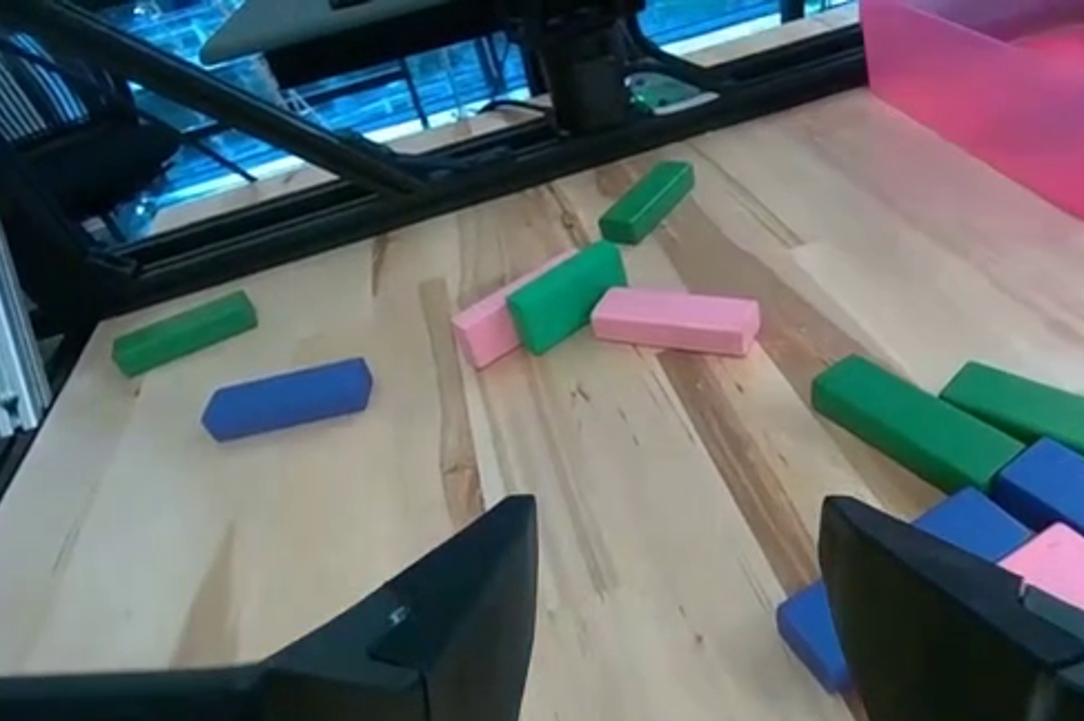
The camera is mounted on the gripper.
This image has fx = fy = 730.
End to end, the pink block at (706, 323) spans about 0.077 metres.
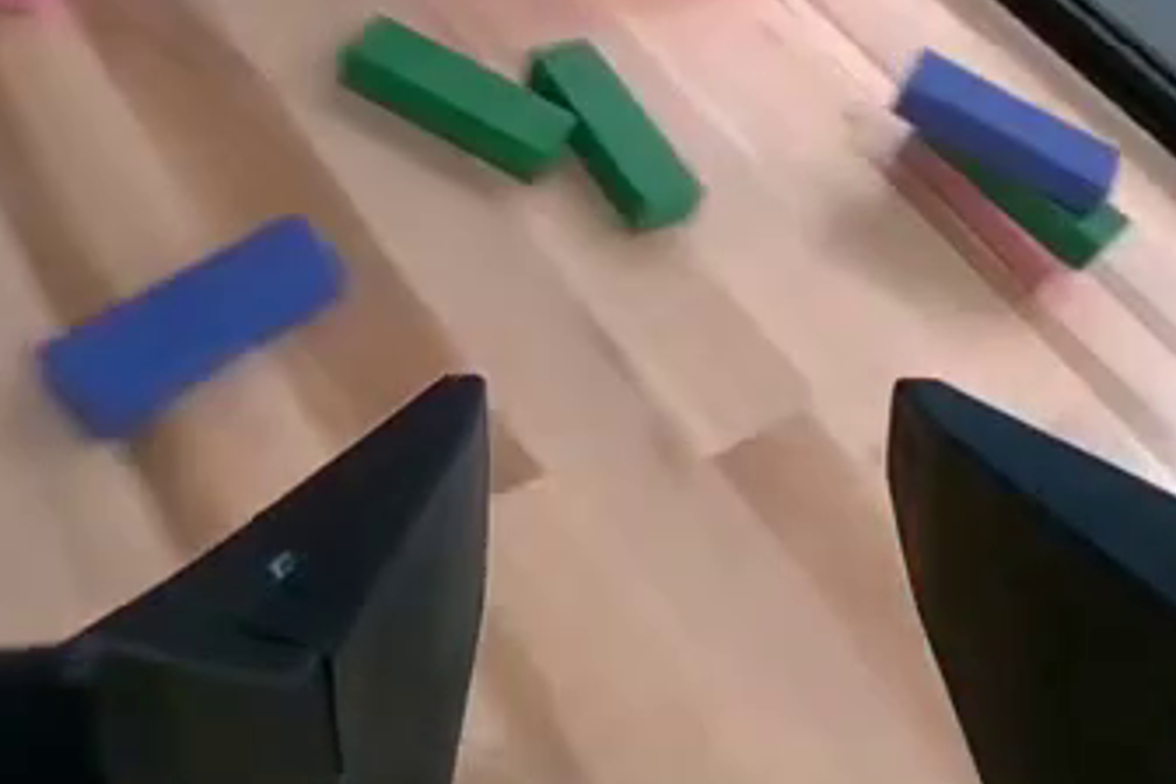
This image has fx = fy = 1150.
End to end, the blue block at (148, 348) spans about 0.075 metres.
